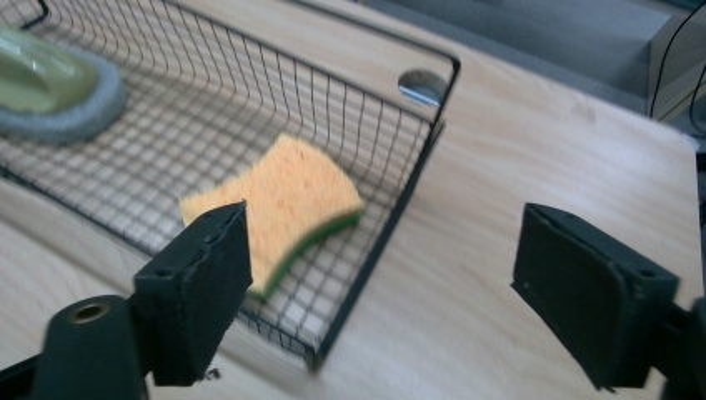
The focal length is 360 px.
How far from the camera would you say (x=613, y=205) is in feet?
0.95

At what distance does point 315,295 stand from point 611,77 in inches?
61.28

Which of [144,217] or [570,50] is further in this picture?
[570,50]

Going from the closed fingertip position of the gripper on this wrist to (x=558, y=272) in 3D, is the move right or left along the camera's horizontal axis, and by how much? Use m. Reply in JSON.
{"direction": "right", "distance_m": 0.035}

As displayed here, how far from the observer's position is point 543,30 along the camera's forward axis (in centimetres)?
143.3

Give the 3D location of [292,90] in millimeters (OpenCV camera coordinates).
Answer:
(-51, -95, 313)

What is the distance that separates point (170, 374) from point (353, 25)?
37.6cm

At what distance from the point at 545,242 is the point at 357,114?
246mm

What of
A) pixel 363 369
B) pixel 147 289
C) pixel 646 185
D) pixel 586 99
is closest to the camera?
pixel 147 289

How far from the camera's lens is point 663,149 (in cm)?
33.1

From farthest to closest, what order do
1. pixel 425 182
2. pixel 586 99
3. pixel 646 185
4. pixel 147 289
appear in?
pixel 586 99
pixel 646 185
pixel 425 182
pixel 147 289

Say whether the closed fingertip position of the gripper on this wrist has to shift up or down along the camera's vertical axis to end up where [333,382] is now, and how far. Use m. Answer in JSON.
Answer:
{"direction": "down", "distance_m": 0.093}

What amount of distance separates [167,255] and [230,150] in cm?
22.0

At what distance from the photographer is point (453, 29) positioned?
1.38 metres

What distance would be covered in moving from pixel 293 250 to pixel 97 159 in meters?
0.17

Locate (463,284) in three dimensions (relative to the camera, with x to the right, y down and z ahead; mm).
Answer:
(74, 55, 239)

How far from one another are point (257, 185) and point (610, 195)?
0.28 metres

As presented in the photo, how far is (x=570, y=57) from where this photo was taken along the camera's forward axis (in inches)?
53.30

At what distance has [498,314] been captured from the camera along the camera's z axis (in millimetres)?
231

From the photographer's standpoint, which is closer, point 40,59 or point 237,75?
point 40,59

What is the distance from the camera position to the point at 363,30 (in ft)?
1.22

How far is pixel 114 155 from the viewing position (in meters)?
0.26

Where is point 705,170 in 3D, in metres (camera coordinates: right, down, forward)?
(0.860, -0.073, 0.874)

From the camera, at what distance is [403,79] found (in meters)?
0.35

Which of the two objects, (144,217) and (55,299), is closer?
(55,299)

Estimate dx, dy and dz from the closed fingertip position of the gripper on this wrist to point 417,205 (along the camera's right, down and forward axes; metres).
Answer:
(0.040, -0.005, 0.156)

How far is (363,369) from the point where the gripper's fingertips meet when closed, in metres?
0.13
